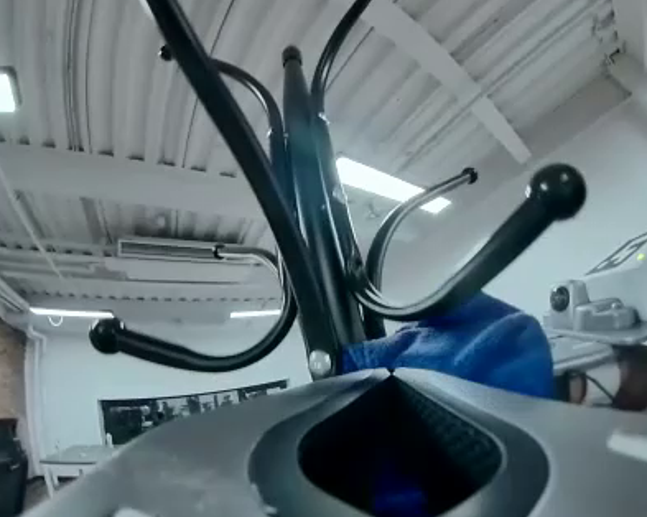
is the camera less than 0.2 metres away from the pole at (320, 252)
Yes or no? Yes.
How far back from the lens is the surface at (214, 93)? The camera sees the surface at (214, 93) at a depth of 0.10 metres.
